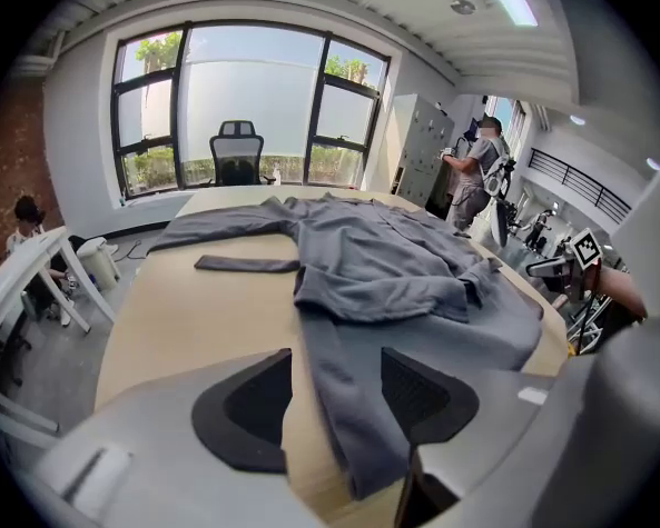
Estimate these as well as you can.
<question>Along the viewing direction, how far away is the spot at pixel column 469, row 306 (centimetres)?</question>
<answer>23 centimetres</answer>
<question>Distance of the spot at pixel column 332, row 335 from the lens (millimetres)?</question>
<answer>168 millimetres</answer>
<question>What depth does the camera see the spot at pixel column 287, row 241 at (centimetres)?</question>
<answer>32 centimetres</answer>
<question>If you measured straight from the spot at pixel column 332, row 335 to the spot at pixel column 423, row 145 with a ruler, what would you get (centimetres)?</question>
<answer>262 centimetres</answer>
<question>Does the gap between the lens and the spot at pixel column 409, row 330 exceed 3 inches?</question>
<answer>yes</answer>
